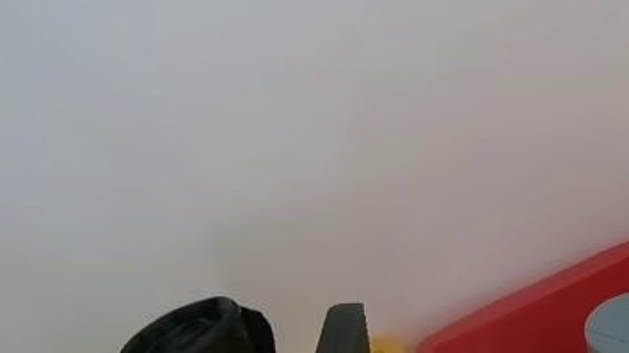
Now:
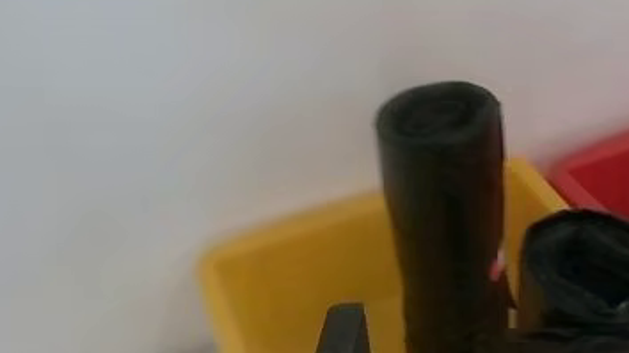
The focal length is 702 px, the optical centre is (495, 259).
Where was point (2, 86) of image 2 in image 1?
out of view
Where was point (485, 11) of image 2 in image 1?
[296, 214]
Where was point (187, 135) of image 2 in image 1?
out of view
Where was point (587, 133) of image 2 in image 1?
[462, 305]
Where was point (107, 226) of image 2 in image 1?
out of view
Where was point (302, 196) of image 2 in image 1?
out of view
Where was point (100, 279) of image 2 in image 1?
out of view
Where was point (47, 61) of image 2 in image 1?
out of view
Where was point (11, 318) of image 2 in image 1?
out of view
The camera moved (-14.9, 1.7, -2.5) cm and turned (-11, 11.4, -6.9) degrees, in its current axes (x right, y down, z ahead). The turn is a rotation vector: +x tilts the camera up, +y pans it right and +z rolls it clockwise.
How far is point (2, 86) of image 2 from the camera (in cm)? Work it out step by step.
Same point in image 1: out of view, so can't triangulate
Depth ≈ 25.0 cm
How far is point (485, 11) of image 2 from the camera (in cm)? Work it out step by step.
Same point in image 1: (296, 214)
Lens distortion: small
Without the rotation = (296, 214) rotated by (11, -11.4, 6.9) degrees = (140, 29)
Parallax in x = 140 − 485 = -345 px
Pixels from centre = 140 − 495 = -355 px
Depth = (focal length × move right − pixels from centre × move ahead) / parallax = (702 × (-14.9) − (-355) × (-2.5)) / (-345) = (-10459.8 − 887.5) / (-345) = -11347.3 / (-345) = 32.9 cm
